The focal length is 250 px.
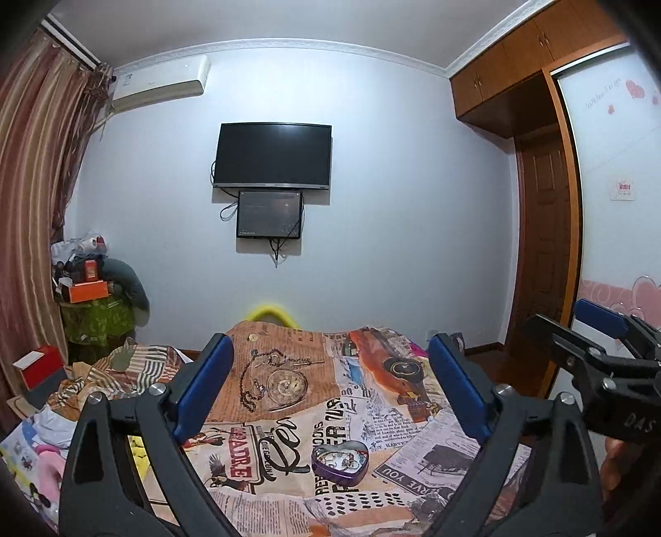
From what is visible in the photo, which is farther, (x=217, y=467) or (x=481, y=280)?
(x=481, y=280)

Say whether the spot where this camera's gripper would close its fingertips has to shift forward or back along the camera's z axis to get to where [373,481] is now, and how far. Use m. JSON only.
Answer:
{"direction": "forward", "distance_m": 0.181}

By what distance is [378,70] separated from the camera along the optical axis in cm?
154.6

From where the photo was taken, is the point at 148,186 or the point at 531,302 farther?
the point at 531,302

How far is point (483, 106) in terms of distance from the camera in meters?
1.371

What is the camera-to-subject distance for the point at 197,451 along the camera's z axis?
1.087 feet

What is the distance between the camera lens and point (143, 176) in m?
1.354

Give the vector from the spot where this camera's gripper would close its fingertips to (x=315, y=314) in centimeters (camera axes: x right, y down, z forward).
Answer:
(-10.8, 29.2, 154.9)

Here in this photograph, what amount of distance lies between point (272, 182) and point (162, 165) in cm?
84.5

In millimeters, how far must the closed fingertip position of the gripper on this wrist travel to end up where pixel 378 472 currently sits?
395

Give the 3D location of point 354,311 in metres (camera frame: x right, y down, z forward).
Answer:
(0.159, 0.313, 1.724)

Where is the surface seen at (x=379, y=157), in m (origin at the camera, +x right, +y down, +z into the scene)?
(0.339, -0.755, 1.631)

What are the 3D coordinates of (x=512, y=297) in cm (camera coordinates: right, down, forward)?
(166.6, 29.0, 189.3)

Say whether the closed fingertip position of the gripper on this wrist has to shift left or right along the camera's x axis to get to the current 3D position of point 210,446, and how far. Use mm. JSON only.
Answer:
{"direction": "left", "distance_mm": 232}

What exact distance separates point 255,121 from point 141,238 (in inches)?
44.43

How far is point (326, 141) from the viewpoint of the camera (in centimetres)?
149.1

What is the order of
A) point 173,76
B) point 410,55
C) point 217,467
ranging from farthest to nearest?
1. point 410,55
2. point 173,76
3. point 217,467

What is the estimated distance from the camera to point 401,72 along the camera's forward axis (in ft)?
5.162

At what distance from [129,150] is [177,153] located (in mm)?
480

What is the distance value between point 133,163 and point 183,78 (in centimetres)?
71.6

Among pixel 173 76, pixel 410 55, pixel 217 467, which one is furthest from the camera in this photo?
pixel 410 55

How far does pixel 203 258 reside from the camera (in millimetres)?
1507

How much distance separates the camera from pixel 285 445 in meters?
0.416

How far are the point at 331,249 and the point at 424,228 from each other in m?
0.702

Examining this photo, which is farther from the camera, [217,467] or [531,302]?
[531,302]

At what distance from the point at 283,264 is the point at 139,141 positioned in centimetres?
147.6

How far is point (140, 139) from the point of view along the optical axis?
130.8cm
